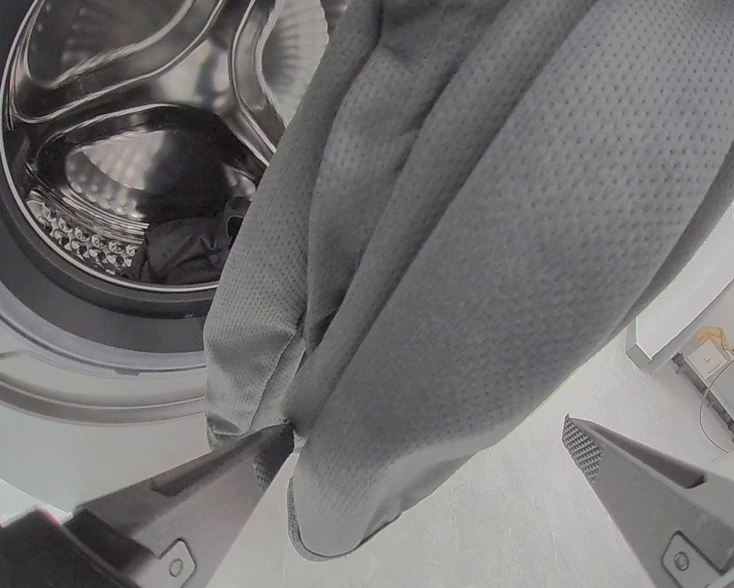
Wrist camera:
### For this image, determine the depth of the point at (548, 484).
about 53 cm

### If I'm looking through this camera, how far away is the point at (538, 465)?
about 57 cm

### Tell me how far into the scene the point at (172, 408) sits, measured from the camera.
about 23 cm

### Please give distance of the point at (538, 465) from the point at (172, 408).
about 76 cm

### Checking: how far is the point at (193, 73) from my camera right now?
about 26 cm

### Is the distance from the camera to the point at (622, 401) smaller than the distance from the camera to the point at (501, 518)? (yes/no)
no

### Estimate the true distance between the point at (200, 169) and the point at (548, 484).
about 96 cm

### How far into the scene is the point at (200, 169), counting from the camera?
about 38 cm

